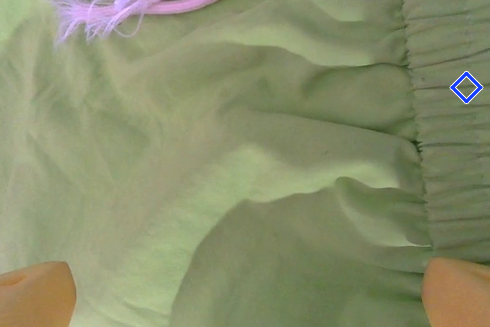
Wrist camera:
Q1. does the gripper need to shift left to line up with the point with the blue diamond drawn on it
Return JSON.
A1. {"value": false}

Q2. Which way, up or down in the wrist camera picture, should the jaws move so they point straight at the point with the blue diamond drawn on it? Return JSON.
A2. {"value": "up"}

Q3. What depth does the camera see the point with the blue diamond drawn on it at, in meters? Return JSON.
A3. {"value_m": 0.087}

